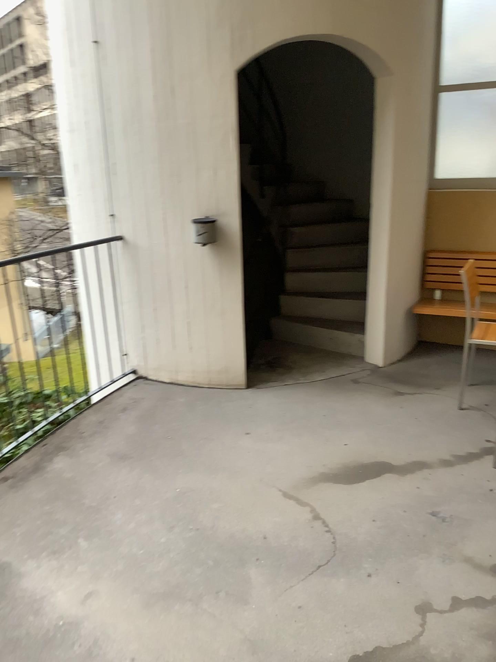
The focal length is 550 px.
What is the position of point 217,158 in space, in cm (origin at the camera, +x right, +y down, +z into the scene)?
(-18, -101, 334)

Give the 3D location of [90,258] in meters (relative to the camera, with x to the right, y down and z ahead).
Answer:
(-1.12, -0.46, 3.92)

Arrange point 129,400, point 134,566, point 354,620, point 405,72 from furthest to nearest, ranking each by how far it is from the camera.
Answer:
point 405,72, point 129,400, point 134,566, point 354,620

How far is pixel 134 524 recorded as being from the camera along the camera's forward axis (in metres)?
2.31

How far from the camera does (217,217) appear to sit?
343 cm

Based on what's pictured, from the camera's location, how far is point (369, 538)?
2.19 meters

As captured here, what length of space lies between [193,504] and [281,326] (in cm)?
252

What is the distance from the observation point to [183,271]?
3.59 m

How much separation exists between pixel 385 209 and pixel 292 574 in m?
2.76

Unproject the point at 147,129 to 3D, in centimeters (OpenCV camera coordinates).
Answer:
(-62, -120, 339)

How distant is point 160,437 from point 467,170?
3.19 meters

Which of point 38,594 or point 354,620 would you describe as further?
point 38,594

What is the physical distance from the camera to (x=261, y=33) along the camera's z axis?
3.20m

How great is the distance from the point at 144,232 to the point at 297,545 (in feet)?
7.33

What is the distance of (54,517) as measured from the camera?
2375 millimetres

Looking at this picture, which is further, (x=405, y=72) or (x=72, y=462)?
(x=405, y=72)

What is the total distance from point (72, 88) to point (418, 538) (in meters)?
3.34

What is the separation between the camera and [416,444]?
9.56 ft

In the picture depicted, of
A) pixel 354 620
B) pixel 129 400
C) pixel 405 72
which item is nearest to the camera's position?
pixel 354 620

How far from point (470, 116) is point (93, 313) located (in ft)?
10.6

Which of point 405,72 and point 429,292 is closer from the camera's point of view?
point 405,72

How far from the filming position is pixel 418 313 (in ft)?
14.5

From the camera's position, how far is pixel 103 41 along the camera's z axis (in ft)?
11.1
